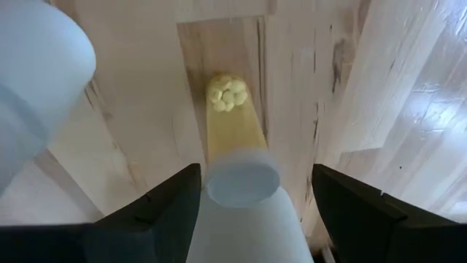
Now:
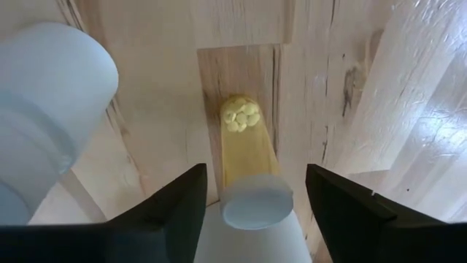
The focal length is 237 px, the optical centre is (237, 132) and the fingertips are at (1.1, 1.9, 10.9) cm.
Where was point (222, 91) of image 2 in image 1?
[206, 69]
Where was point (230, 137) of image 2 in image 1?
[216, 116]
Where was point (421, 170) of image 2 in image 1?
[413, 147]
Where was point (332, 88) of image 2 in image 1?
[320, 63]
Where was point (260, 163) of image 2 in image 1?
[248, 143]
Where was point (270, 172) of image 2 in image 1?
[255, 148]
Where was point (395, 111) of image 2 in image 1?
[386, 86]
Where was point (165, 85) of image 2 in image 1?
[146, 65]
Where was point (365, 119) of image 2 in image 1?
[356, 95]
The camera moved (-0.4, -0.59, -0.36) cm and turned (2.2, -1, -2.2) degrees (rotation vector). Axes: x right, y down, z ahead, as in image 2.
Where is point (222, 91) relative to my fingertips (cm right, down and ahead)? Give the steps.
Match in image 1: (206, 69)
Lens distortion: small
With the camera's turn undone = (206, 69) rotated by (-2.2, 1, 2.2) degrees = (213, 78)
Shift in y = 78 - 91 = -13 px
Pixels from centre = 78 - 132 = -54 px
Depth = (focal length * move down - pixels from centre * move ahead) / shift = (237 * (-0.59) - (-54) * (-0.36)) / (-13) = (-139.83 - 19.44) / (-13) = -159.27 / (-13) = 12.3 cm
Right of the camera = (x - centre x) * depth / focal length = (222 - 237) * 12.3 / 237 = -0.8 cm
Down from the camera = (y - centre y) * depth / focal length = (91 - 132) * 12.3 / 237 = -2.1 cm
From the fingertips = (right, down, depth) - fingertips = (-0.8, -2.1, 12.3) - (1.1, 1.9, 10.9) = (-1.9, -4.0, 1.4) cm
Between the fingers? no
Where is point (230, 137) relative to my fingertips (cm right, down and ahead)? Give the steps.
Match in image 1: (216, 116)
Lens distortion: small
With the camera's turn undone = (216, 116) rotated by (-2.2, 1, 2.2) degrees = (221, 124)
Shift in y = 124 - 137 = -13 px
Pixels from centre = 124 - 132 = -8 px
Depth = (focal length * move down - pixels from centre * move ahead) / shift = (237 * (-0.59) - (-8) * (-0.36)) / (-13) = (-139.83 - 2.88) / (-13) = -142.71 / (-13) = 11.0 cm
Right of the camera = (x - centre x) * depth / focal length = (230 - 237) * 11.0 / 237 = -0.3 cm
Down from the camera = (y - centre y) * depth / focal length = (137 - 132) * 11.0 / 237 = 0.2 cm
From the fingertips = (right, down, depth) - fingertips = (-0.3, 0.2, 11.0) - (1.1, 1.9, 10.9) = (-1.4, -1.7, 0.1) cm
Between the fingers? maybe
